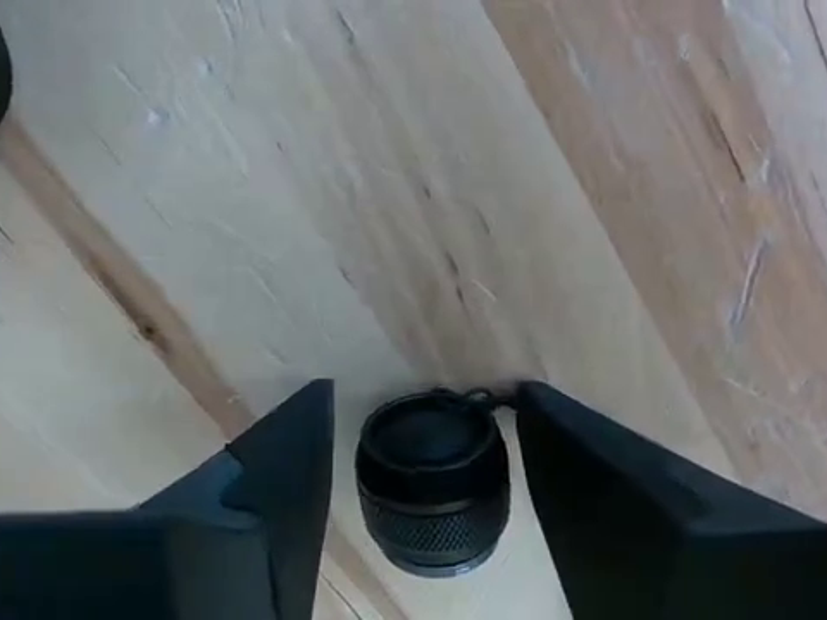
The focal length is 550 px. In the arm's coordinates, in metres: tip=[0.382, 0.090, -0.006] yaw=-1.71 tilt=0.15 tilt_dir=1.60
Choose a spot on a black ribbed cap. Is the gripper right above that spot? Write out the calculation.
Black ribbed cap: at (429, 486)
Spot straight below the gripper: (440, 383)
Error right in the image ≈ -0.001 m
Error up in the image ≈ -0.012 m
Image right, in the arm's axes = (cos(yaw), sin(yaw)) = (cos(-1.71), sin(-1.71)) = (-0.139, -0.990)
Image up, in the arm's axes = (-sin(yaw), cos(yaw)) = (0.990, -0.139)
Move = error right * image right + error up * image up = -0.001 * (-0.139, -0.990) + (-0.012) * (0.990, -0.139) = (-0.012, 0.003) m
Goal = tip + move = (0.382, 0.090) + (-0.012, 0.003) = (0.370, 0.093) m
Distance to move = sqrt((-0.012)^2 + 0.003^2) = 0.012 m
Lined up (within 0.02 m)? 0.012 < 0.02, so yes
